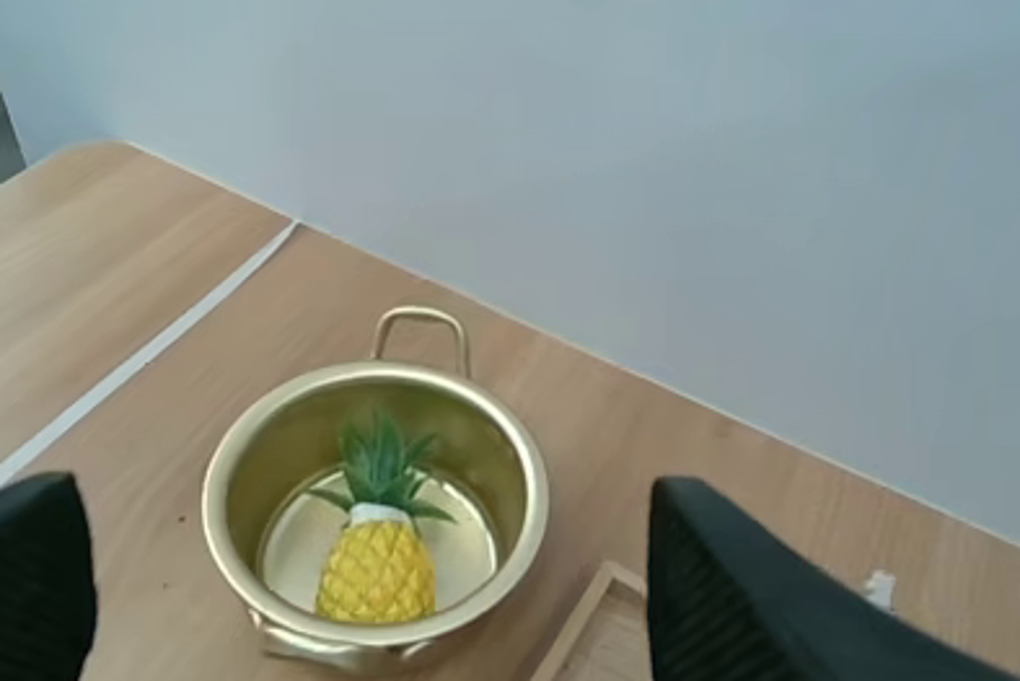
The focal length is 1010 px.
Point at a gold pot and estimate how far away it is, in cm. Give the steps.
Position in the image: (273, 537)
Opposite edges: (237, 592), (517, 418)
Apparent span = √((517 - 237)² + (592 - 418)²) = 330 px
Actual span ≈ 16.2 cm
Distance from the camera = focal length × actual span / apparent span = 1010 × 16.2 / 330 = 49.6 cm
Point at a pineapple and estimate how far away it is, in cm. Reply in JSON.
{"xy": [381, 573], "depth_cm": 47.1}
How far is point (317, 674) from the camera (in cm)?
48.9
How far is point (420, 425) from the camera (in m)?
0.556
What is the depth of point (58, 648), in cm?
10.6
